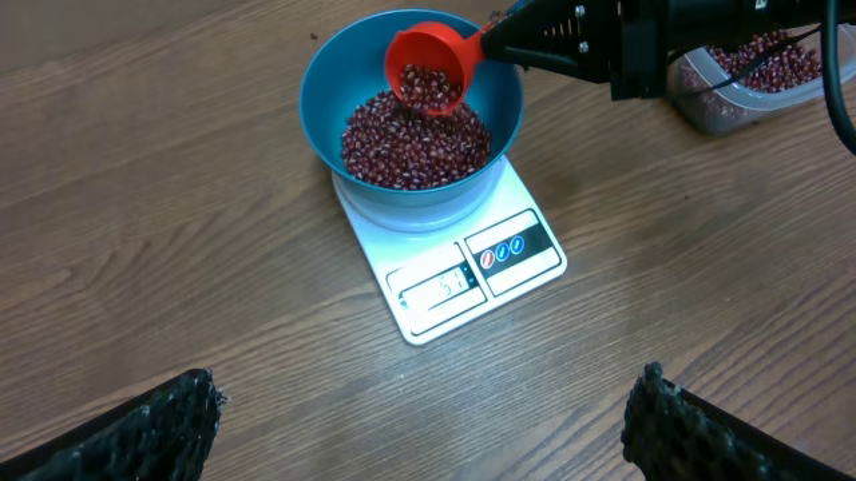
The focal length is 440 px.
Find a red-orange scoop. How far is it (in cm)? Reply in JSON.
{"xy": [430, 46], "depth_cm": 29.9}
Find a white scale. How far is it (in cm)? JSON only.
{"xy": [462, 254], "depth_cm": 36.5}
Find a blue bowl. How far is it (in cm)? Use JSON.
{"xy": [343, 79], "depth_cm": 36.6}
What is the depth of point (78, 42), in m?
0.48
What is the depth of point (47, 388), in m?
0.34
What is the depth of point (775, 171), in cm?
41.9
